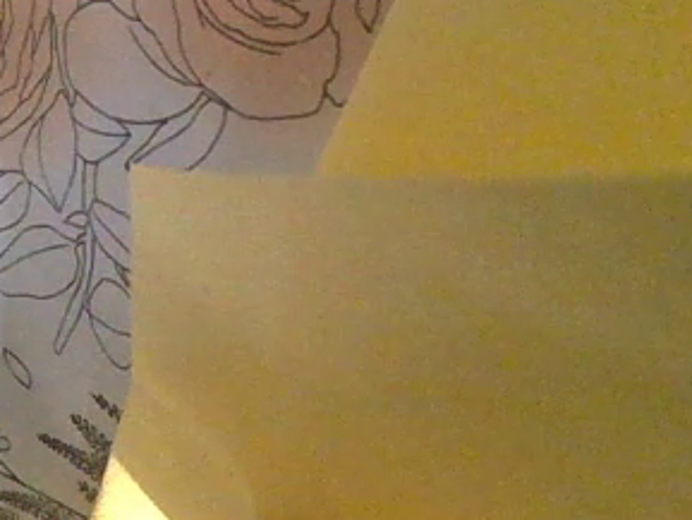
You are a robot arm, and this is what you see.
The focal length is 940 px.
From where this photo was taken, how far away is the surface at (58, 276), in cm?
Approximately 10 centimetres
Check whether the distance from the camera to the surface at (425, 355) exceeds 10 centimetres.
No
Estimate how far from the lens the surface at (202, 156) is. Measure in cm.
Approximately 8 centimetres
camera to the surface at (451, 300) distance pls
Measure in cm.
Approximately 7 centimetres
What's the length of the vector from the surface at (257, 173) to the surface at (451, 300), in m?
Approximately 0.02 metres
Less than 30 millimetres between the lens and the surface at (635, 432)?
No
